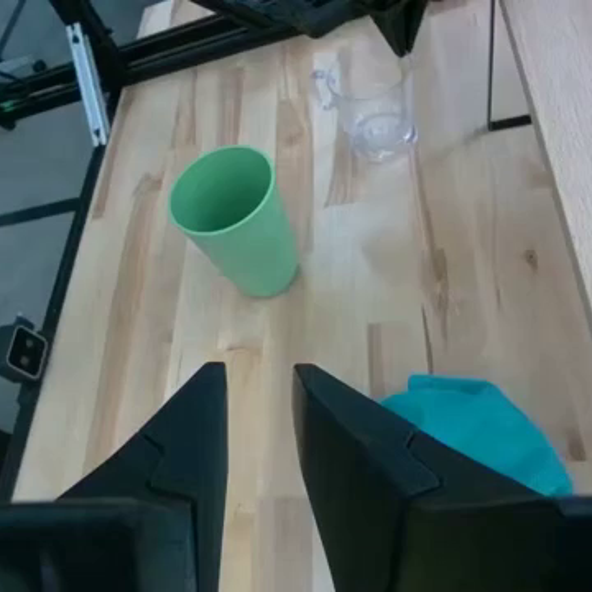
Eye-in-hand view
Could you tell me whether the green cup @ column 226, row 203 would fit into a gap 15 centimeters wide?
Yep.

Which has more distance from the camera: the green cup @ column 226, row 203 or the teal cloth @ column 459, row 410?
Looks like the green cup.

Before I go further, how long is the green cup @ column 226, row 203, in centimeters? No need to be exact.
I'd say 13 centimeters.

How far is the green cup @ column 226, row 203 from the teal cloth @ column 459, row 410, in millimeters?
Around 245 millimeters, point to point.

